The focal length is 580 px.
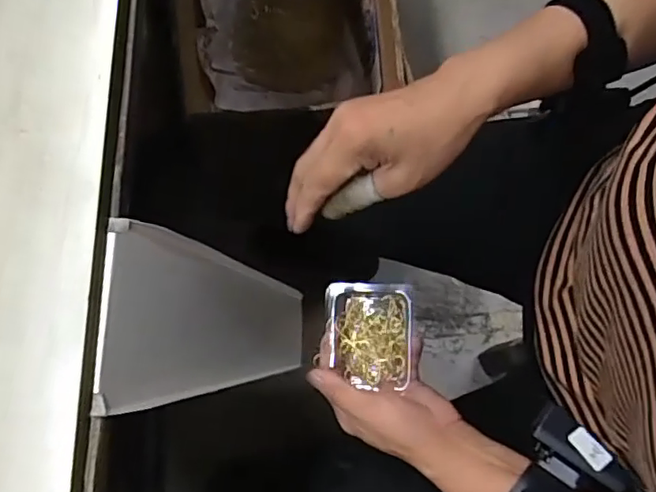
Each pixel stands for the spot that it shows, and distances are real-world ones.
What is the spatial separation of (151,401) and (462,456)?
0.22 metres

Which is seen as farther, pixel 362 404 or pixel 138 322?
pixel 362 404

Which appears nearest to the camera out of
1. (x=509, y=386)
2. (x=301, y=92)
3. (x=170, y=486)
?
(x=509, y=386)

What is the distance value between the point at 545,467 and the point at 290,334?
20.8 centimetres

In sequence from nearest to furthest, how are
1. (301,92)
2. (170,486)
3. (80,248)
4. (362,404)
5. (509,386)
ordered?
(80,248)
(362,404)
(509,386)
(170,486)
(301,92)

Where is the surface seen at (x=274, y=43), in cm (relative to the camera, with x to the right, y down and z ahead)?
(-9.9, -37.3, 106.4)

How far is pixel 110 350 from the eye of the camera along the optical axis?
34.7 centimetres

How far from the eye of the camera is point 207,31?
0.97 metres

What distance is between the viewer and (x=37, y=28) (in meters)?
0.38

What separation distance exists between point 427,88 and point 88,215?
222 mm

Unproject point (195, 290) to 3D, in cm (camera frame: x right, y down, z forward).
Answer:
(-9.1, 3.0, 39.4)

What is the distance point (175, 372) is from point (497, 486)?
234mm

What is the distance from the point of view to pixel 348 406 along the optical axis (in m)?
0.45

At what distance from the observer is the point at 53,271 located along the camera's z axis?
0.34 metres

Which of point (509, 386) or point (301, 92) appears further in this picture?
point (301, 92)

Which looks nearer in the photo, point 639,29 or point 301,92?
point 639,29

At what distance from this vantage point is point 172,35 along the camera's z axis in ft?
2.68

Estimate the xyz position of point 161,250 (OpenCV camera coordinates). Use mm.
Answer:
(-109, 3, 378)

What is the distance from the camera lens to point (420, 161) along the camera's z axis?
1.153ft

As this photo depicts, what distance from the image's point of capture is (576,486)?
0.41 meters

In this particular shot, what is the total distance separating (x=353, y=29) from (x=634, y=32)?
72.3 cm

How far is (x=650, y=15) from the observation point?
1.212 feet

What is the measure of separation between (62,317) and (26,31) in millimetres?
191
